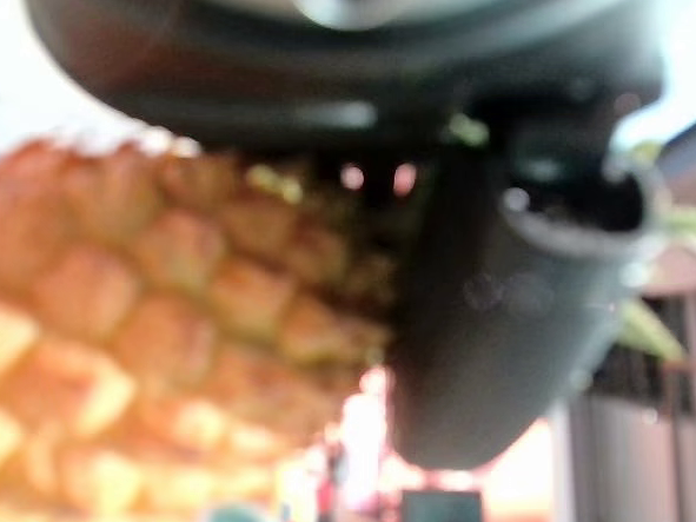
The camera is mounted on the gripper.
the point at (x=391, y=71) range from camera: 0.051 m
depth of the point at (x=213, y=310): 0.073 m
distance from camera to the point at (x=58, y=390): 0.067 m
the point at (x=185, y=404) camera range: 0.071 m
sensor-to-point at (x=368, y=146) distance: 0.067 m
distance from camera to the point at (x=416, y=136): 0.062 m
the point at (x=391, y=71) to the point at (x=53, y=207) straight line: 0.072 m
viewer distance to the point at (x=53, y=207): 0.075 m
